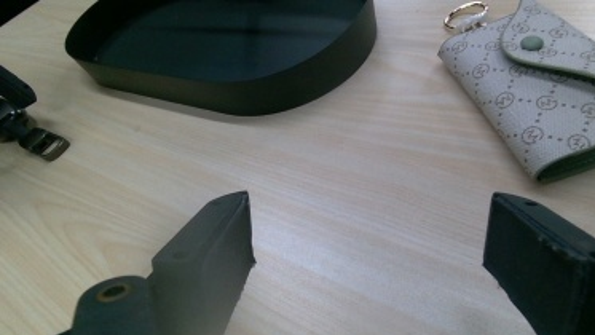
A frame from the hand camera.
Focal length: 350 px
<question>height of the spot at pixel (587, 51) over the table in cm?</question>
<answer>The spot at pixel (587, 51) is 2.6 centimetres above the table.</answer>
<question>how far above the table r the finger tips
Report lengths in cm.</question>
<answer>To bring its tips level with the table, the hand must descend 5.2 centimetres.</answer>
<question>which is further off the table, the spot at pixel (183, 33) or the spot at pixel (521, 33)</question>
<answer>The one that's higher is the spot at pixel (521, 33).</answer>
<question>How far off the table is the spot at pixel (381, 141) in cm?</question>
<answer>Relative to the table, the height of the spot at pixel (381, 141) is 0.0 centimetres.</answer>
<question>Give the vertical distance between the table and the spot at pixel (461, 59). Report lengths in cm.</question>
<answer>The spot at pixel (461, 59) is 1.7 centimetres above the table.</answer>
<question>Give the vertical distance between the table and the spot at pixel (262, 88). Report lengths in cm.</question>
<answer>The spot at pixel (262, 88) is 2.1 centimetres above the table.</answer>
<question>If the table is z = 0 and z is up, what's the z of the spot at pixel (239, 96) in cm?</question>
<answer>The spot at pixel (239, 96) is 1.8 centimetres above the table.</answer>
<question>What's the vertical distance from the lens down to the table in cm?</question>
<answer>The camera is 14.8 centimetres above the table.</answer>
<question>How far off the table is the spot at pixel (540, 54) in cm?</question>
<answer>The spot at pixel (540, 54) is 2.8 centimetres above the table.</answer>
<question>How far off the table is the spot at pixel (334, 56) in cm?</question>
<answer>Measured up from the table, the spot at pixel (334, 56) is at 2.1 centimetres.</answer>
